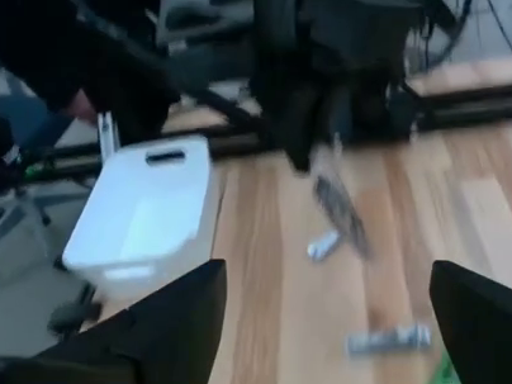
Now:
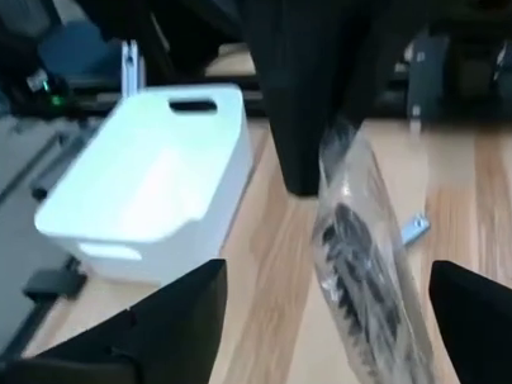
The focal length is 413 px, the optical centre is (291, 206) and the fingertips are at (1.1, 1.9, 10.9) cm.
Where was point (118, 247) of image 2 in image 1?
[134, 268]
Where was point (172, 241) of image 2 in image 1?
[177, 254]
